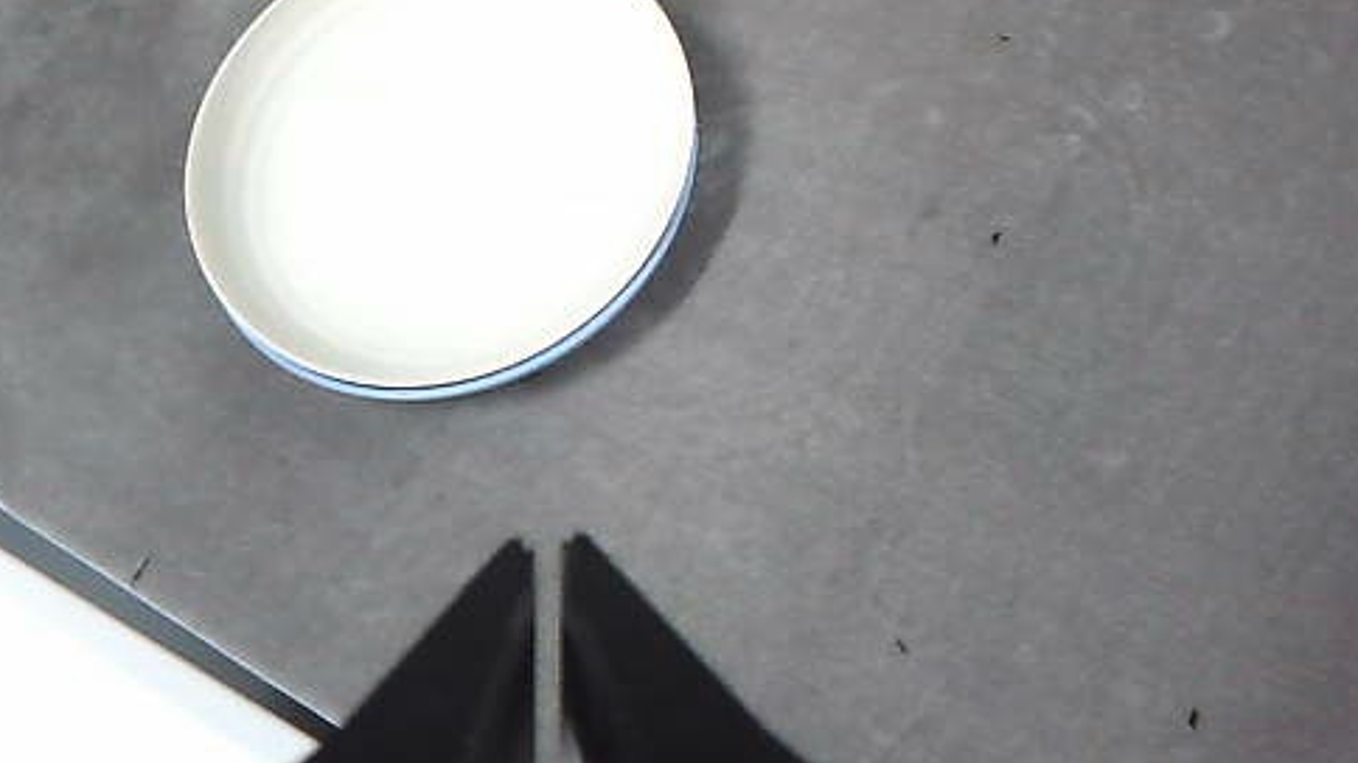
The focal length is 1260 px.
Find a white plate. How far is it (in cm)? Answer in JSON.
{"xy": [441, 175], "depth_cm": 50.2}
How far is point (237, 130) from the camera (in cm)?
52.9
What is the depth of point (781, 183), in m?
0.475
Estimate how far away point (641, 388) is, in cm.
45.0
